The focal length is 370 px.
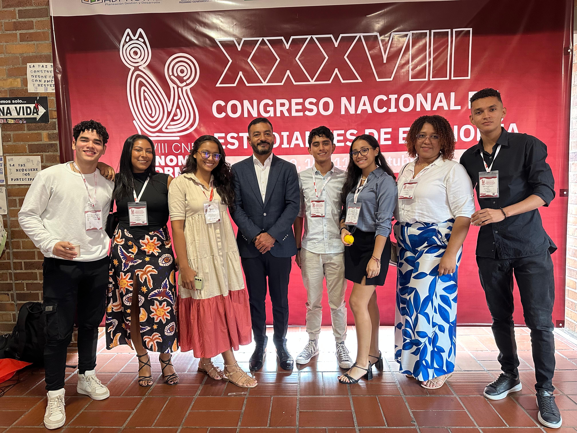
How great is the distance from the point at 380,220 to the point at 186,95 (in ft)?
7.36

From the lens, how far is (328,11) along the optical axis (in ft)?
11.0

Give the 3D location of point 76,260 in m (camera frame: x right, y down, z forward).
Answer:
(-1.31, 0.27, 2.30)

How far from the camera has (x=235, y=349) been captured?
8.40ft

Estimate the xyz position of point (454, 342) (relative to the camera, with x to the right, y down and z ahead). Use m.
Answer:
(1.13, 0.85, 2.53)

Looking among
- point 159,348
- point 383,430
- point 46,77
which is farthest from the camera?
point 46,77

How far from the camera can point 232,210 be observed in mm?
2691

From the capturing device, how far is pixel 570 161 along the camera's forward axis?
3.39m

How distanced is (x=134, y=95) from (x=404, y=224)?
9.09 feet

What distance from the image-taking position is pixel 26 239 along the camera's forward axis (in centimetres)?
328

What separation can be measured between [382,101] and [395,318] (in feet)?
6.44

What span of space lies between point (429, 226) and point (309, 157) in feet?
4.99

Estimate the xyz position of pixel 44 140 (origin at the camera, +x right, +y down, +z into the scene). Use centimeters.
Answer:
(-214, -67, 326)

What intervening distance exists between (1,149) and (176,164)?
4.80 ft

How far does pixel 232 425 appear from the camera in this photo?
7.18 ft

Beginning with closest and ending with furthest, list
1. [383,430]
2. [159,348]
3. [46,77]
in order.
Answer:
[383,430]
[159,348]
[46,77]

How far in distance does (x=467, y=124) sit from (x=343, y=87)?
1.19 meters

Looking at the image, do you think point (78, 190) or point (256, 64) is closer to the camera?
point (78, 190)

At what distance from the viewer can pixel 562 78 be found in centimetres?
332

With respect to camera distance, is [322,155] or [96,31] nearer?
[322,155]

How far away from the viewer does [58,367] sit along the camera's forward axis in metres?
2.33

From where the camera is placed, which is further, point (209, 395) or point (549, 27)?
point (549, 27)

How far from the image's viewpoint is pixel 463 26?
333 cm
